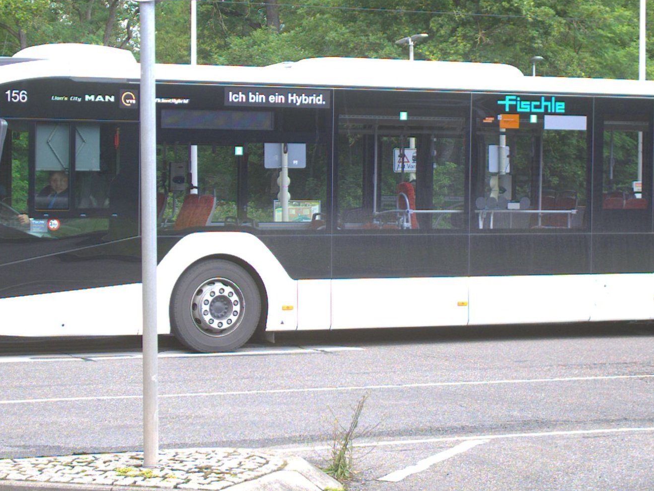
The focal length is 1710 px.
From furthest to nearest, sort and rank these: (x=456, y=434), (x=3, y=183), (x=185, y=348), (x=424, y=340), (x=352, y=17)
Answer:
(x=352, y=17) > (x=424, y=340) > (x=185, y=348) > (x=3, y=183) > (x=456, y=434)

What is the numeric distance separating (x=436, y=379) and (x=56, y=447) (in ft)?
16.4

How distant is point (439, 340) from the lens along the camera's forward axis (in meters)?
18.7

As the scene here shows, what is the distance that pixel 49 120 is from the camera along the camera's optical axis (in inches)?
640

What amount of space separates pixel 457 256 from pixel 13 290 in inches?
187

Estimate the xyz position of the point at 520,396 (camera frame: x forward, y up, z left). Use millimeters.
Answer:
(13643, -1190, -1535)

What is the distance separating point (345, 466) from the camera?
30.3 feet

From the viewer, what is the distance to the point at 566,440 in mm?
10918

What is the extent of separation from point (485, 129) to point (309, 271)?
2536mm

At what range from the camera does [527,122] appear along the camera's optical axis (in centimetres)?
1832

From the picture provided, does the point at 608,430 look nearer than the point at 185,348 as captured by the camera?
Yes

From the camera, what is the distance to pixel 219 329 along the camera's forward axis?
675 inches

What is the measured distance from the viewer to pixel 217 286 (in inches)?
666

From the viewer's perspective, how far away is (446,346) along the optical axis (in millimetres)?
18344

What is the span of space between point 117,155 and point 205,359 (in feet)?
7.38

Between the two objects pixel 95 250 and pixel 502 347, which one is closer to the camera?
pixel 95 250

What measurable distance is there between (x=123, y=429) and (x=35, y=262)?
504 centimetres

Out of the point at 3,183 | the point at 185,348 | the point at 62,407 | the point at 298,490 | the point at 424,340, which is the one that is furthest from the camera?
the point at 424,340

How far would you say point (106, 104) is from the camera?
16.4m

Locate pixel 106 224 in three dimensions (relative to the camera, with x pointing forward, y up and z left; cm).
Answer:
(1712, 22, 221)

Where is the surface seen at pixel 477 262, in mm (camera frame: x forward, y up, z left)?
(18171, -181, -1596)

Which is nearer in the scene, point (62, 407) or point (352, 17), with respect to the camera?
point (62, 407)

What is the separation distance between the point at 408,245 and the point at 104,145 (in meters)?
3.46
